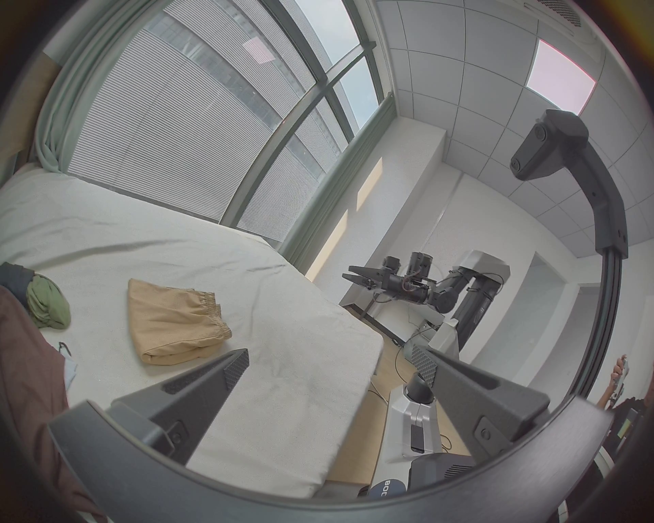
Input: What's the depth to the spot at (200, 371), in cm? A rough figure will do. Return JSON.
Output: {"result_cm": 6}
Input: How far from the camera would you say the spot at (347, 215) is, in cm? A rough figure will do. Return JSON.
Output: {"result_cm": 229}
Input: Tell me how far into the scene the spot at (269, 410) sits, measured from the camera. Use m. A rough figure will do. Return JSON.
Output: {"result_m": 0.31}
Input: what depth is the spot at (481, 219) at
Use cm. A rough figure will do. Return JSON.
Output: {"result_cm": 220}
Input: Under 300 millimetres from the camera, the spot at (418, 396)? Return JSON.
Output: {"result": false}
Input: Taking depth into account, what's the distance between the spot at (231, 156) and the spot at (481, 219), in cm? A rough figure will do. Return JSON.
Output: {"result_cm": 338}
